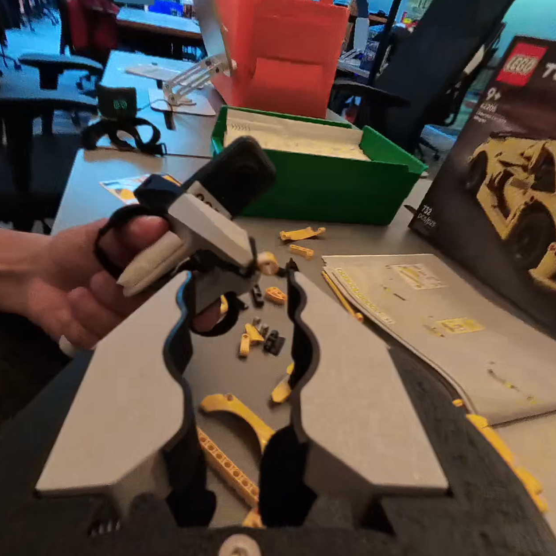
estimated depth of the long yellow beam near (228, 468) ... 22 cm
the booklet near (442, 324) camera range ... 41 cm
depth at point (83, 100) ... 77 cm
viewer distance to point (217, 173) ... 27 cm
z offset point (386, 80) from point (261, 399) ... 121 cm
depth to point (311, 309) ... 11 cm
nearer to lens (point (149, 112) / point (439, 55)) ... Point (149, 112)
distance from point (83, 100) to the booklet near (442, 324) ... 82 cm
